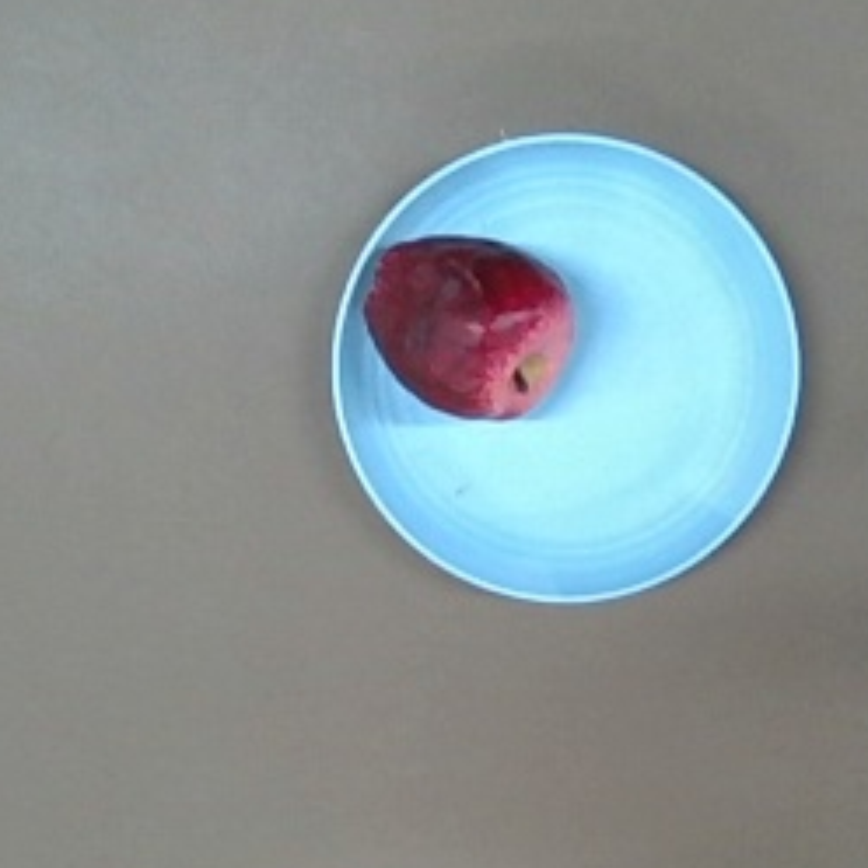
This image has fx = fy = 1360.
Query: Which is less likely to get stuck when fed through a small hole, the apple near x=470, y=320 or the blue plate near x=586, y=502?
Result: the apple
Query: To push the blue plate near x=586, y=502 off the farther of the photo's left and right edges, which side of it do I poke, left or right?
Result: right
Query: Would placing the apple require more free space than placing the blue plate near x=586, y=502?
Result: no
